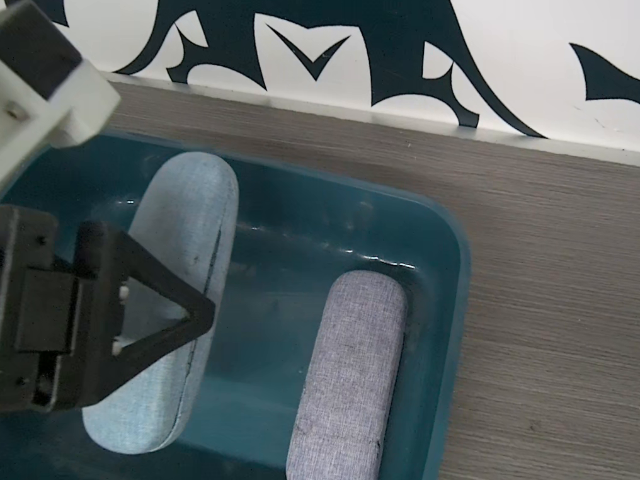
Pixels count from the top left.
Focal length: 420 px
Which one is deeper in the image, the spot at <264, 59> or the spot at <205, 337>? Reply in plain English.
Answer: Probably the spot at <264, 59>.
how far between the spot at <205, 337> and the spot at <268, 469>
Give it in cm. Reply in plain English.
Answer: roughly 11.4 centimetres
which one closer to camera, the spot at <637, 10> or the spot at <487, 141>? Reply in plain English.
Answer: Pretty sure it's the spot at <637, 10>.
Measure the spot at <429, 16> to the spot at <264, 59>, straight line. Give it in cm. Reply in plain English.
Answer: Just about 18.0 centimetres.
